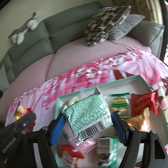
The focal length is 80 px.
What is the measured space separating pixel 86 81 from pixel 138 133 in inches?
10.44

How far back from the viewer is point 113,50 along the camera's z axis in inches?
16.21

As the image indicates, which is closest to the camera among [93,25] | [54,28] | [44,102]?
[44,102]

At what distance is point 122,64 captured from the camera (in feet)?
1.025

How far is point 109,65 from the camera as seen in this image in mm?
331

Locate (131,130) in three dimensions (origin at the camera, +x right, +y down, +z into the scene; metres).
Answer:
(0.049, 0.047, 0.062)

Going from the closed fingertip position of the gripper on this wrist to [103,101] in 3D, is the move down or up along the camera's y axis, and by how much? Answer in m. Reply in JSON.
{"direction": "up", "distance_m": 0.025}

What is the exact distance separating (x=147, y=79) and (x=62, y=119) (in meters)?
0.295

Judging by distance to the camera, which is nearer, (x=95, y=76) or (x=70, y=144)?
(x=70, y=144)

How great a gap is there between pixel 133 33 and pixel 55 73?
641 mm

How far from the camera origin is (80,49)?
0.510m

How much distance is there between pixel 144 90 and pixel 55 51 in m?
0.966

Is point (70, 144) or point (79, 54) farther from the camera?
point (79, 54)

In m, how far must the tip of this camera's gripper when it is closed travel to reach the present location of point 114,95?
0.112

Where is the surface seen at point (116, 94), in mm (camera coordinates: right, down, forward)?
(90, 27, 207)

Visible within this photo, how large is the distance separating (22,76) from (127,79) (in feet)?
3.299

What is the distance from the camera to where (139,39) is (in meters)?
0.418

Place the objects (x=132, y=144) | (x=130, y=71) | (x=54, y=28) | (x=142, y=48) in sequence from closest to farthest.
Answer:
1. (x=132, y=144)
2. (x=130, y=71)
3. (x=142, y=48)
4. (x=54, y=28)

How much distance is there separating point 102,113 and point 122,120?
0.093 ft

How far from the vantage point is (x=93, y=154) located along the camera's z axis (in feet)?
0.451

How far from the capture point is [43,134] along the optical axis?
0.061 meters

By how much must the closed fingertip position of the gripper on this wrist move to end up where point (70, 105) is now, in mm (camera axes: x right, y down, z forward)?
(-43, 7, 79)

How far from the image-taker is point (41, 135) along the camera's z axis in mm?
59

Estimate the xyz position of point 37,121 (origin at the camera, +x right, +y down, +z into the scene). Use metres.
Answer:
(-0.192, 0.147, 0.257)

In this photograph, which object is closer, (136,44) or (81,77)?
(81,77)

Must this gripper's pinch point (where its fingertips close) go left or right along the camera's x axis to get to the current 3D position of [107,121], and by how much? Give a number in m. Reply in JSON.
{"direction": "right", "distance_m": 0.022}

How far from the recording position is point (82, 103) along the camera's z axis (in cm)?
10.5
